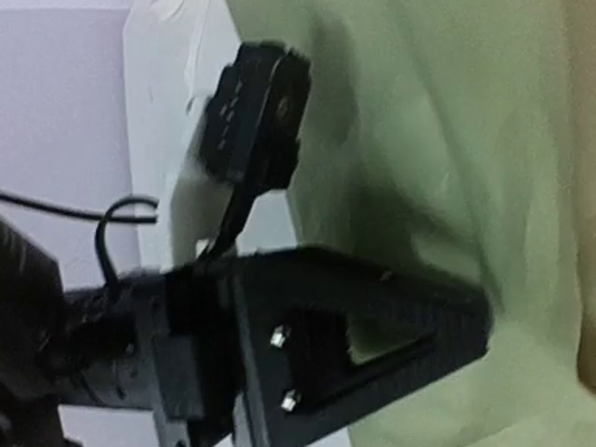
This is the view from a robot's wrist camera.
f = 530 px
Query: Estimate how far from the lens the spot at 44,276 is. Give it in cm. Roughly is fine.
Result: 19 cm.
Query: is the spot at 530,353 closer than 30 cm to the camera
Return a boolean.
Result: True
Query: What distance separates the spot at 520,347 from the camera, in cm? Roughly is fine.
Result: 18 cm.
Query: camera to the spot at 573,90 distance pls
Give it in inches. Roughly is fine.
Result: 6 in.
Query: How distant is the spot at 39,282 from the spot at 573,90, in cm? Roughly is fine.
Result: 20 cm.
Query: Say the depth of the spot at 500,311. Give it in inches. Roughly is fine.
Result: 7 in.
